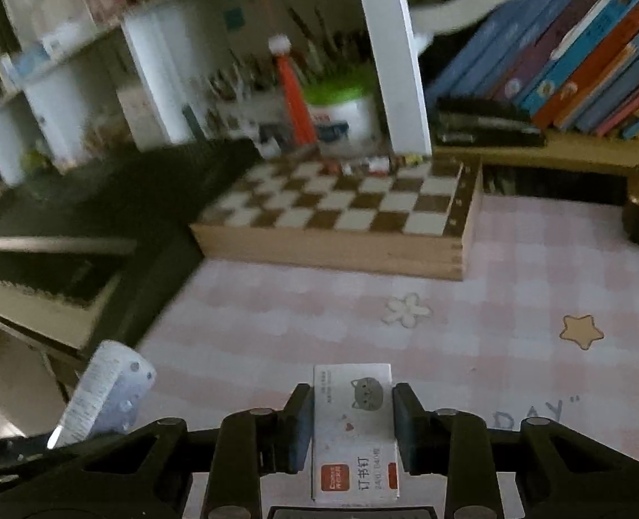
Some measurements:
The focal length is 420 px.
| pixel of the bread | no bread in this image |
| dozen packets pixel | not in frame |
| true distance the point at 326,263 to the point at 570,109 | 333 mm |
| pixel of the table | 521,276 |
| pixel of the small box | 355,427 |
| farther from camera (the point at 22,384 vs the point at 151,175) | the point at 22,384 |
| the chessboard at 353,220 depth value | 365 mm |
